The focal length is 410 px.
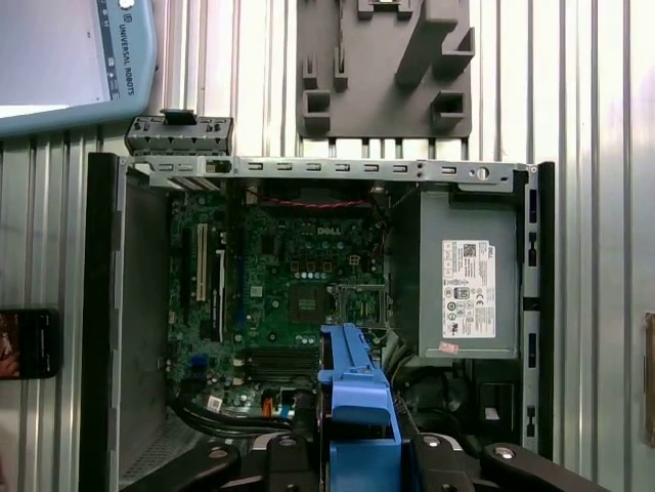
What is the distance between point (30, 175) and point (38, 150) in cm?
3.2

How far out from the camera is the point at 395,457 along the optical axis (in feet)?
0.383

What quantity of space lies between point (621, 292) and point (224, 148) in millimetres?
481

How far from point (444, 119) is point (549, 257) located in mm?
206

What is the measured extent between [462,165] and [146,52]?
0.364m

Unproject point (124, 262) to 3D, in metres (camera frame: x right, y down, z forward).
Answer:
(-0.159, 0.010, 0.315)

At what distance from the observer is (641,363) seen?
0.478 metres

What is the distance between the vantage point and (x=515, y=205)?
323 mm

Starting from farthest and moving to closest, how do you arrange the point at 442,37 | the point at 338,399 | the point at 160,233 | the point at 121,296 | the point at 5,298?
the point at 5,298
the point at 160,233
the point at 442,37
the point at 121,296
the point at 338,399

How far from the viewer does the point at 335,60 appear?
0.458 meters

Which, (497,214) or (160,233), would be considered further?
(160,233)

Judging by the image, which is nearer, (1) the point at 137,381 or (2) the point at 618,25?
(1) the point at 137,381

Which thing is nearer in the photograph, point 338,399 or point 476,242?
point 338,399

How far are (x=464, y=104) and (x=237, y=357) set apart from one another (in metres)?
0.377

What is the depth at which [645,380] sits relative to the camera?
47.7 centimetres

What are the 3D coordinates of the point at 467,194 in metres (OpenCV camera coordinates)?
(0.112, -0.045, 0.324)

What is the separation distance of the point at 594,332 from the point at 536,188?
269 mm

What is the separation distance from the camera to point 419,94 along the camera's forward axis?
0.477m

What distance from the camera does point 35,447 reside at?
1.545ft

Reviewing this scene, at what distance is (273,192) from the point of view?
0.328 m

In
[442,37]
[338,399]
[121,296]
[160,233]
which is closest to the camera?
[338,399]

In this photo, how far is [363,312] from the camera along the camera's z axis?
18.20 inches

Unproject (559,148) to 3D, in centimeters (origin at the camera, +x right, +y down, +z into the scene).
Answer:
(28.0, -12.4, 48.5)
